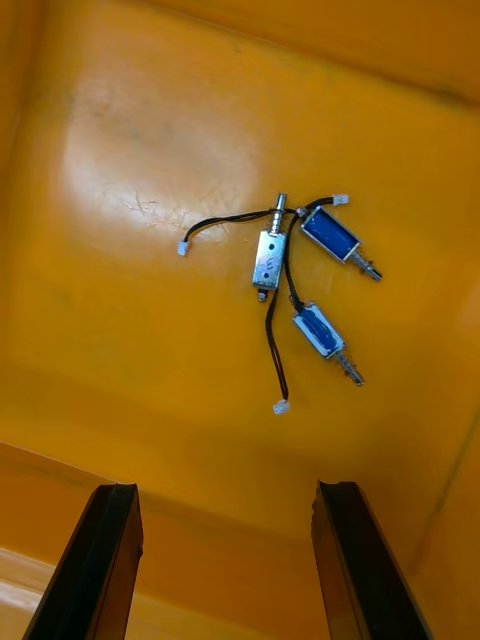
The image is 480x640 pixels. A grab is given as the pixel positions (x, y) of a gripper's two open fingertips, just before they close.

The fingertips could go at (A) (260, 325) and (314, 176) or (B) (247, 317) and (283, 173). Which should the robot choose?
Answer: B

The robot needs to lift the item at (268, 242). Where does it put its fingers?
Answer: [[258, 312], [280, 181]]

